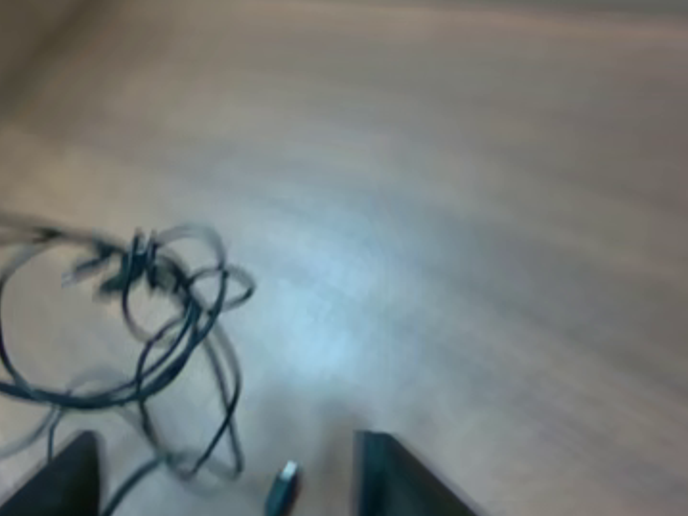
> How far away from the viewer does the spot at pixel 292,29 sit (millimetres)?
616 millimetres
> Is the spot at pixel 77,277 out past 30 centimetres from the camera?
yes
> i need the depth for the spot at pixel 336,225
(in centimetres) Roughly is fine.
46 centimetres
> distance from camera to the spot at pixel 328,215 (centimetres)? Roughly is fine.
46 centimetres
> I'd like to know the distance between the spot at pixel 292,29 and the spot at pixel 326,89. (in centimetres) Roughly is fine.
12 centimetres
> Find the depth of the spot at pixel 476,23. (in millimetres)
506 millimetres
